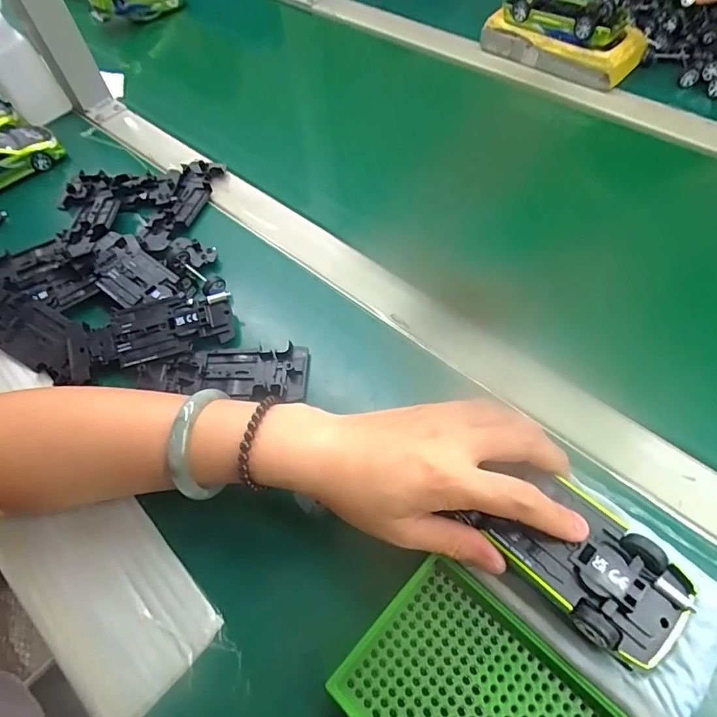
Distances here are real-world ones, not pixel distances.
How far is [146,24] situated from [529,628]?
852 millimetres

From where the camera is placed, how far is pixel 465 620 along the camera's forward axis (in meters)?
0.257

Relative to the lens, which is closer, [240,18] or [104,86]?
[104,86]

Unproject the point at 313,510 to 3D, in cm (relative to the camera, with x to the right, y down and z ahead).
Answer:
(-2.9, 9.8, 30.5)

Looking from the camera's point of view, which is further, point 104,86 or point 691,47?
point 104,86

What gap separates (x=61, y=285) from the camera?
0.405m

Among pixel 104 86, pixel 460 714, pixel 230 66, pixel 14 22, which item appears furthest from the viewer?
pixel 230 66

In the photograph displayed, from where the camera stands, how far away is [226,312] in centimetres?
37.5

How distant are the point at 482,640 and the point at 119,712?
20.1 centimetres

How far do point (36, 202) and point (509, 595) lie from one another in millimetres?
555

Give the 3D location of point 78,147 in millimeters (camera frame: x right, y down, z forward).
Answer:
(-317, -239, 539)

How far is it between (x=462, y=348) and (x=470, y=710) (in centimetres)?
30.1

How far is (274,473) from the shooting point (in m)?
0.255

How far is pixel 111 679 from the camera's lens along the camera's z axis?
26.6 centimetres

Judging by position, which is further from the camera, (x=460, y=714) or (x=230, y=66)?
(x=230, y=66)

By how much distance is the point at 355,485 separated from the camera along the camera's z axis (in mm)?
242

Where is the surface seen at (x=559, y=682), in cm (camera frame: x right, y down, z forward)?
(10.1, 16.4, 24.0)

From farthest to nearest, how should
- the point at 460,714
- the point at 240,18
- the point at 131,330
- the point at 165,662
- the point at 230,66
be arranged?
1. the point at 230,66
2. the point at 240,18
3. the point at 131,330
4. the point at 165,662
5. the point at 460,714

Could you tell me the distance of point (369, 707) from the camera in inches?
9.46

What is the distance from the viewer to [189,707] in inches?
10.23

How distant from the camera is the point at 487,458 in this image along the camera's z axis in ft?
0.804

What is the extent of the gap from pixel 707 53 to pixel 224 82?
753mm

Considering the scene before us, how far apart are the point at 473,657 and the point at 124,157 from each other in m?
0.567
